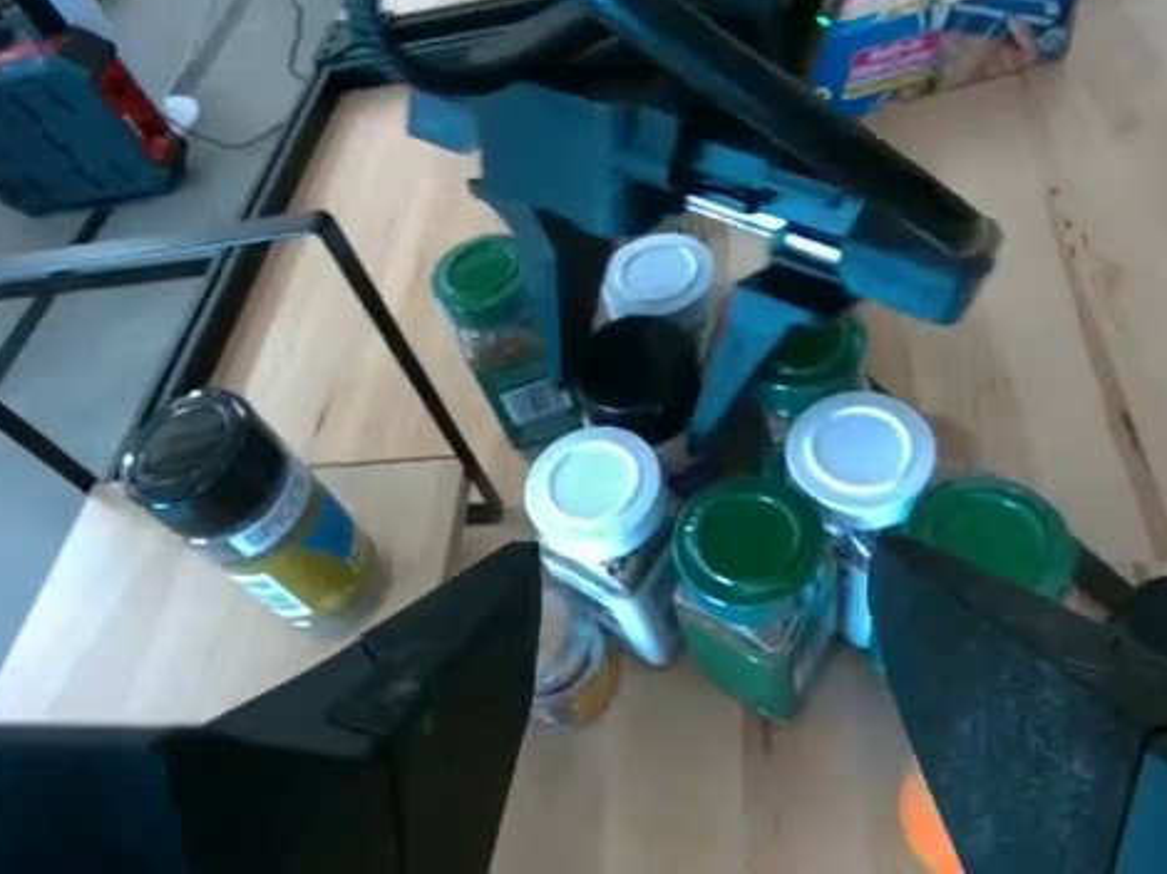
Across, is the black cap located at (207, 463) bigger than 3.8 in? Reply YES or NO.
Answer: NO
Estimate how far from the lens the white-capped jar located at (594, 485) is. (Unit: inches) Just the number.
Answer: 10.1
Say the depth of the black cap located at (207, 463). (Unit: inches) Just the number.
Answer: 9.4
